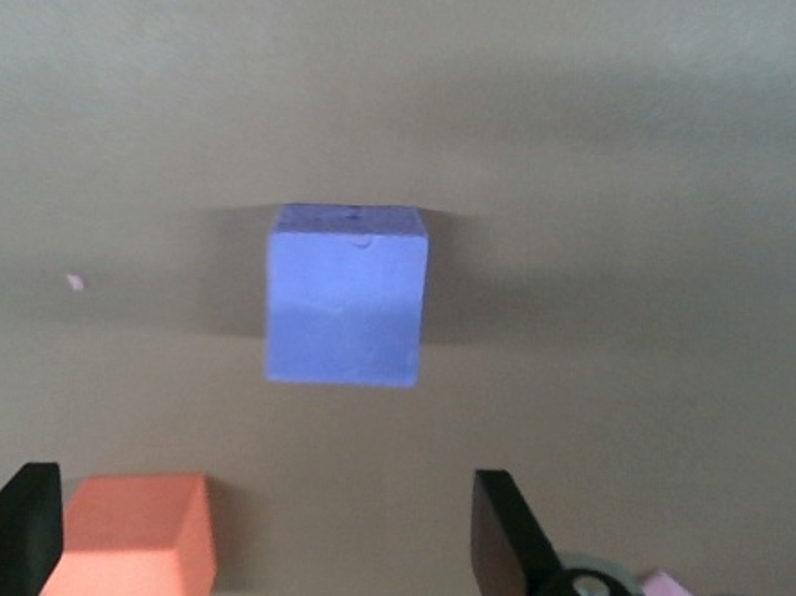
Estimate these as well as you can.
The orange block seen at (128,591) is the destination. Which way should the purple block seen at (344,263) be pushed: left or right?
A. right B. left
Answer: B. left
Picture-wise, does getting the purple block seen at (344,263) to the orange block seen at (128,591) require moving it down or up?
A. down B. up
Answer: A. down
